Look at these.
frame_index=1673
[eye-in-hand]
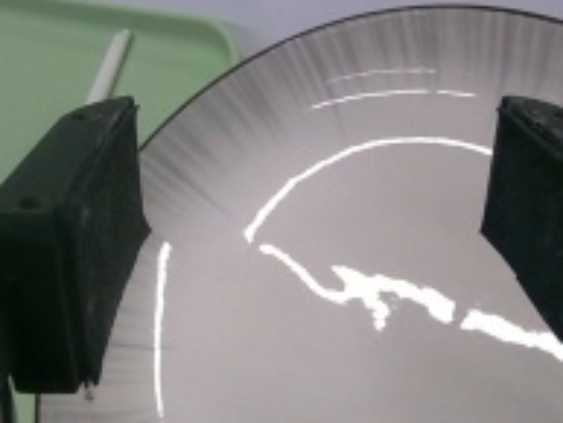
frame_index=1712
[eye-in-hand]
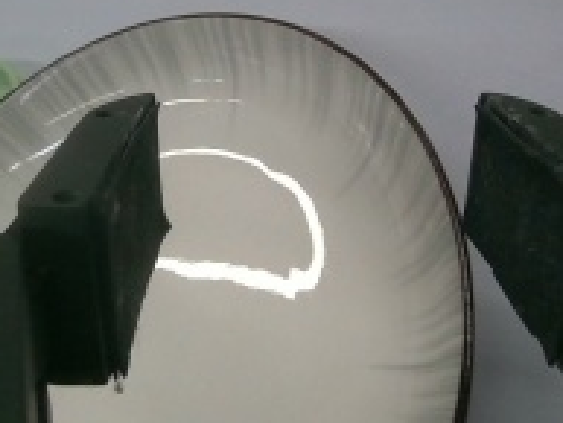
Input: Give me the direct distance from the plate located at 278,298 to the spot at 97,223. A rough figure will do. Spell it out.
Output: Nine centimetres
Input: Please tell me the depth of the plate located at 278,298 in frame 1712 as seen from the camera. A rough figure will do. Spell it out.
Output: Seventeen centimetres
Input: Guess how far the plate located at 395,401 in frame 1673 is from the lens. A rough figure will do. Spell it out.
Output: Sixteen centimetres
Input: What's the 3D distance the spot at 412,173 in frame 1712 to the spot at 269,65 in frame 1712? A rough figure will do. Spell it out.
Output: Six centimetres
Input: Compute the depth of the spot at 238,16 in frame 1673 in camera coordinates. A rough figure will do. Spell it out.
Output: Twenty-six centimetres
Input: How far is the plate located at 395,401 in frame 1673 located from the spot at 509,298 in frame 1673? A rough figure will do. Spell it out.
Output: Four centimetres
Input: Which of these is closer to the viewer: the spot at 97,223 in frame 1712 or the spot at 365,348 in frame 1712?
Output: The spot at 97,223 in frame 1712
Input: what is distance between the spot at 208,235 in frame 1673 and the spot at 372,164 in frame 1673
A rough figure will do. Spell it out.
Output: Six centimetres
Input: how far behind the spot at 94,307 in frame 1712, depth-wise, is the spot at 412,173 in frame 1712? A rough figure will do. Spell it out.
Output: Six centimetres
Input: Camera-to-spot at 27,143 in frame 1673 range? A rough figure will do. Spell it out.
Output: Twenty-seven centimetres
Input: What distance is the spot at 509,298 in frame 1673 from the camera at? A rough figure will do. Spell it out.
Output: Sixteen centimetres
